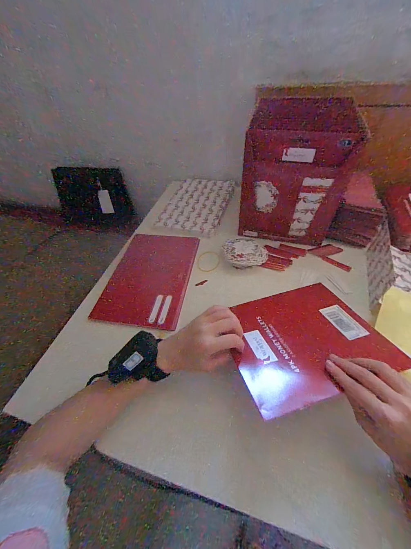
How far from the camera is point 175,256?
535mm

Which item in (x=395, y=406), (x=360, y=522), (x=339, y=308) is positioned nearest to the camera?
(x=395, y=406)

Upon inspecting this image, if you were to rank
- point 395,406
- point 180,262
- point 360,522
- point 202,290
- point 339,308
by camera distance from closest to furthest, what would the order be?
point 395,406 → point 360,522 → point 339,308 → point 202,290 → point 180,262

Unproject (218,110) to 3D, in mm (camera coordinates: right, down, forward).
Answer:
(39, -485, 670)

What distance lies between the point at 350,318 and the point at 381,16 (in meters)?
0.65

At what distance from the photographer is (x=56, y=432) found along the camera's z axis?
0.905 ft

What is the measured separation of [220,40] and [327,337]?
72.7 cm

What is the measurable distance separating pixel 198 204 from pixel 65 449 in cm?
58.5

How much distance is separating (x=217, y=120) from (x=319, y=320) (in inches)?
25.30

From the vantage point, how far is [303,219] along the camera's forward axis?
500mm

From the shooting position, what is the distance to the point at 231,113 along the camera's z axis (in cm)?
67.3

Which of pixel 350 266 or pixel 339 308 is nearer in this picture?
pixel 339 308

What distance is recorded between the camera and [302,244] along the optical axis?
539 mm

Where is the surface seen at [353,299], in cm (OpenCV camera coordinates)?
(28.5, 4.8, 43.6)

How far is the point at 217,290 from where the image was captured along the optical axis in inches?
18.69

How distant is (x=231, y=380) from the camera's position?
1.079 ft

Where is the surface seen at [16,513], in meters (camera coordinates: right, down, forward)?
(-0.193, 0.243, 0.231)

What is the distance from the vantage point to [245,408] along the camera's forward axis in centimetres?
32.5

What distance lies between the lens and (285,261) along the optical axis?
0.51 metres

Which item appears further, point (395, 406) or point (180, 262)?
point (180, 262)

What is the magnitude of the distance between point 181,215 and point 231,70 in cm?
40.5

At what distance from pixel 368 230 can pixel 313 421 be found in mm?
425

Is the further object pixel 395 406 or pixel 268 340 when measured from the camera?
pixel 268 340
